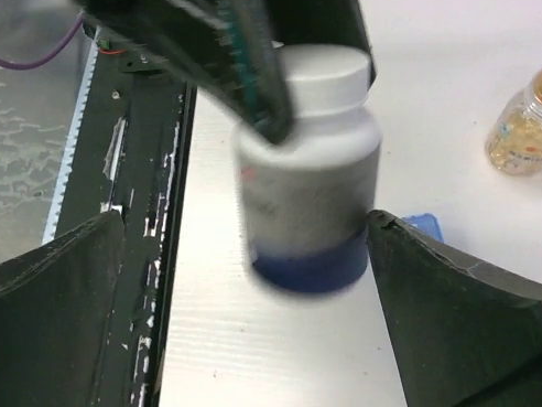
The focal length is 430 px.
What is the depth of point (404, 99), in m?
0.407
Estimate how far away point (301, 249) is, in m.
0.140
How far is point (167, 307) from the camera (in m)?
0.372
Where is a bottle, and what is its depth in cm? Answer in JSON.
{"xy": [307, 188], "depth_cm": 12.9}
